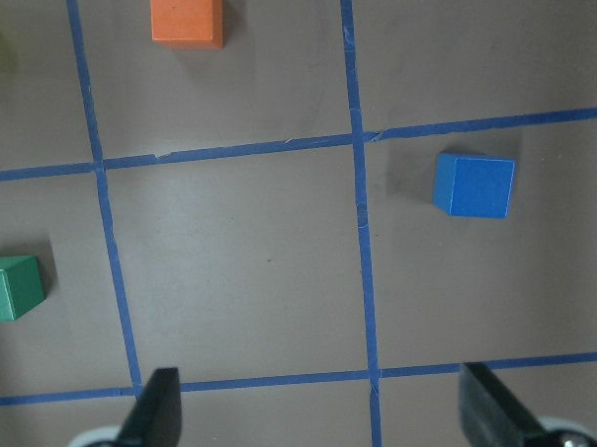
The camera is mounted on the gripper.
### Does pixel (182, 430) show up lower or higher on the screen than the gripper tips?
Lower.

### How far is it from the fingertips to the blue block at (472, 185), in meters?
Around 0.270 meters.

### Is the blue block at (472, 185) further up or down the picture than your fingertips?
Up.

